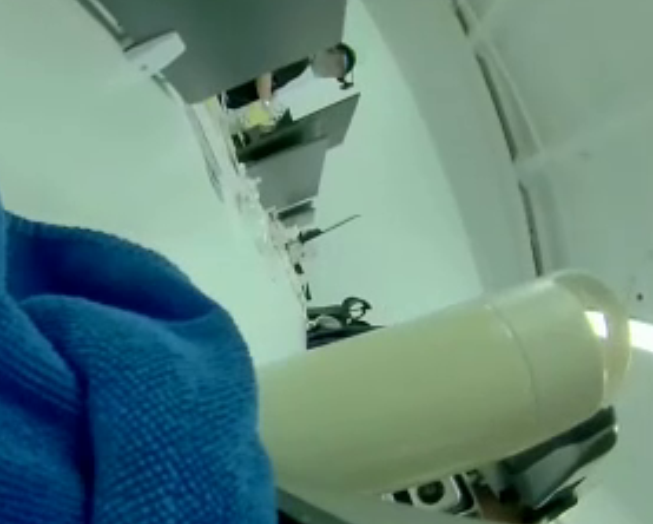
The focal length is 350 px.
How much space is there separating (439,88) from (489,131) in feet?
2.124

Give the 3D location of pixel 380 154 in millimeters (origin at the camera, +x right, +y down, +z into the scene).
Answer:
(526, -995, 3432)

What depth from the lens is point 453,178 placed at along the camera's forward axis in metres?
3.590

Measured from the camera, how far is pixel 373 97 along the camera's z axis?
3.392 metres

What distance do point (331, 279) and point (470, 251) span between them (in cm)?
143.0

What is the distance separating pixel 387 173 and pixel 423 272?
3.235 feet

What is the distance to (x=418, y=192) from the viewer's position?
3.522 meters

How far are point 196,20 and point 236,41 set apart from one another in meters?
0.065

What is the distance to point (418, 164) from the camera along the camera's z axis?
351.0cm

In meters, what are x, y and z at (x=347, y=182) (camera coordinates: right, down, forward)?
(0.208, -0.726, 3.383)

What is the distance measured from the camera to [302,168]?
103.9 centimetres

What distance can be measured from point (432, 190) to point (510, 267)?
3.825ft

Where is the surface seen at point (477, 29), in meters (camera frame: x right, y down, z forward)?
(1.604, -2.252, 3.348)

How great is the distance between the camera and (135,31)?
0.264 metres

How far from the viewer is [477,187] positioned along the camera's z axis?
11.968 feet

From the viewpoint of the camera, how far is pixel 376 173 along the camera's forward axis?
135.04 inches

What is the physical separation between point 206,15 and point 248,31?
0.198ft

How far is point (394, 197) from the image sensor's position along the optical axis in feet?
11.407
